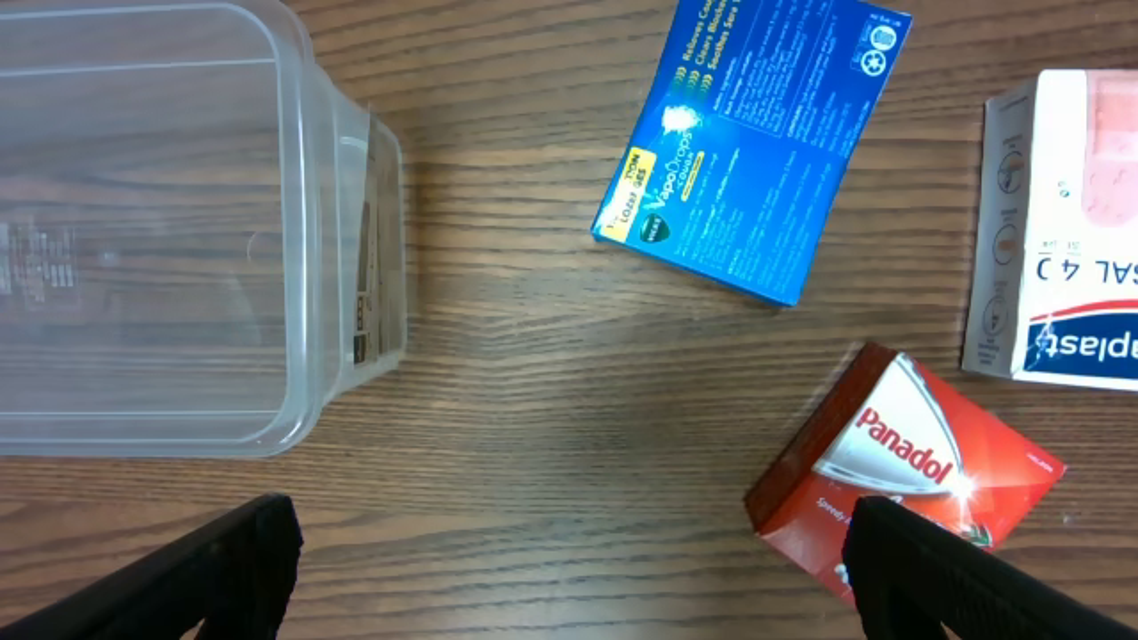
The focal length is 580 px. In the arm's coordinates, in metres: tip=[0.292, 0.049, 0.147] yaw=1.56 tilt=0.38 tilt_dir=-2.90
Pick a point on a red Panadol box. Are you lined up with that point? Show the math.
Red Panadol box: at (907, 472)
Spot straight below the gripper: (601, 376)
Gap right in the picture ≈ 0.113 m
Gap up in the picture ≈ -0.028 m
Picture right, in the arm's axes = (cos(yaw), sin(yaw)) = (cos(1.56), sin(1.56)) = (0.011, 1.000)
Picture up, in the arm's axes = (-sin(yaw), cos(yaw)) = (-1.000, 0.011)
Move = gap right × picture right + gap up × picture up = 0.113 × (0.011, 1.000) + (-0.028) × (-1.000, 0.011) = (0.029, 0.113) m
Target = tip + move = (0.292, 0.049) + (0.029, 0.113) = (0.321, 0.162) m
Distance to move = √(0.029² + 0.113²) = 0.117 m
Lined up (within 0.02 m)? 0.117 ≥ 0.02, so no
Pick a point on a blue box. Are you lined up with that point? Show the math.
Blue box: at (747, 144)
Spot straight below the gripper: (601, 376)
Gap right in the picture ≈ 0.054 m
Gap up in the picture ≈ 0.092 m
Picture right, in the arm's axes = (cos(yaw), sin(yaw)) = (cos(1.56), sin(1.56)) = (0.011, 1.000)
Picture up, in the arm's axes = (-sin(yaw), cos(yaw)) = (-1.000, 0.011)
Move = gap right × picture right + gap up × picture up = 0.054 × (0.011, 1.000) + 0.092 × (-1.000, 0.011) = (-0.091, 0.055) m
Target = tip + move = (0.292, 0.049) + (-0.091, 0.055) = (0.201, 0.104) m
Distance to move = √((-0.091)² + 0.055²) = 0.106 m
Lined up (within 0.02 m)? 0.106 ≥ 0.02, so no
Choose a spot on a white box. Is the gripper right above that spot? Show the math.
White box: at (1067, 232)
Spot straight below the gripper: (601, 376)
Gap right in the picture ≈ 0.157 m
Gap up in the picture ≈ 0.059 m
Picture right, in the arm's axes = (cos(yaw), sin(yaw)) = (cos(1.56), sin(1.56)) = (0.011, 1.000)
Picture up, in the arm's axes = (-sin(yaw), cos(yaw)) = (-1.000, 0.011)
Move = gap right × picture right + gap up × picture up = 0.157 × (0.011, 1.000) + 0.059 × (-1.000, 0.011) = (-0.057, 0.158) m
Target = tip + move = (0.292, 0.049) + (-0.057, 0.158) = (0.235, 0.207) m
Distance to move = √((-0.057)² + 0.158²) = 0.168 m
Lined up (within 0.02 m)? 0.168 ≥ 0.02, so no
